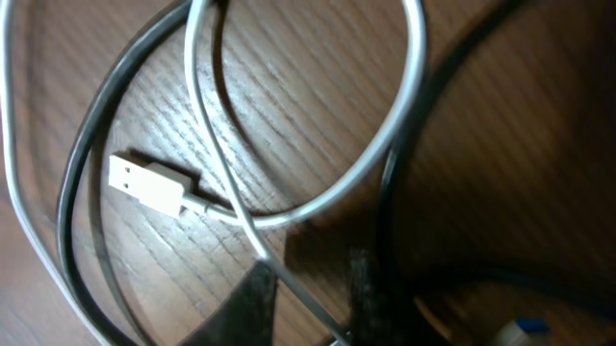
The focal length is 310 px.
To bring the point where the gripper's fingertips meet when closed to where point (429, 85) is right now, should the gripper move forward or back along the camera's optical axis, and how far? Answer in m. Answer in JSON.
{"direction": "back", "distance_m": 0.017}

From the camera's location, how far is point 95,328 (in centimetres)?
12.3

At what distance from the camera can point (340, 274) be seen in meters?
0.101

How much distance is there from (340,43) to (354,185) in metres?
0.039

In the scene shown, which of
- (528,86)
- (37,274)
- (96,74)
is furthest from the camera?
(37,274)

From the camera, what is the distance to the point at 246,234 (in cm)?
10.3

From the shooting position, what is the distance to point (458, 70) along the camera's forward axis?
0.076 metres

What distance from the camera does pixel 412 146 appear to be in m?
0.083

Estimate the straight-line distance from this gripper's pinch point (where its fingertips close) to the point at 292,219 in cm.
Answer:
2.0

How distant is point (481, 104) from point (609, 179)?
37 mm

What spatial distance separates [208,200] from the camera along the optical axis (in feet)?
0.333

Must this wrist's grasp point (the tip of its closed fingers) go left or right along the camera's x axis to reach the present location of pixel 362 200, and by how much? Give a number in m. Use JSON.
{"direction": "right", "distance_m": 0.017}

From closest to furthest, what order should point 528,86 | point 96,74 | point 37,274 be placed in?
1. point 528,86
2. point 96,74
3. point 37,274

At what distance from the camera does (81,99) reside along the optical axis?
99 millimetres

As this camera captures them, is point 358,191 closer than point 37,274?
Yes

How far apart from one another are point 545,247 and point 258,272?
78 millimetres

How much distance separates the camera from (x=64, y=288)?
128 mm

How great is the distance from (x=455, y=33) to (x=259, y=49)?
4.9 cm

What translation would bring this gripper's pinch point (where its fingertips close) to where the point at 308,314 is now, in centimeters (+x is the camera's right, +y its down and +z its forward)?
(0.1, 1.5, 1.4)

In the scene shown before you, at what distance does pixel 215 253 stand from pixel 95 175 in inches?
1.94

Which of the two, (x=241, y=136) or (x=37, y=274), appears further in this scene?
(x=37, y=274)

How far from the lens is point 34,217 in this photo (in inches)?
4.69

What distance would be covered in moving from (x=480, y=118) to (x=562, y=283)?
54mm

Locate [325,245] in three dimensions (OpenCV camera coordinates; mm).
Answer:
(7, 23, 98)

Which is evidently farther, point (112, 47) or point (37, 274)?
point (37, 274)

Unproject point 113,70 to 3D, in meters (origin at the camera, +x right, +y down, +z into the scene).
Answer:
(-0.057, -0.030, 0.093)

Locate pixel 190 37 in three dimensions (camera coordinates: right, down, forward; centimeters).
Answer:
(-3.1, -3.6, 8.3)
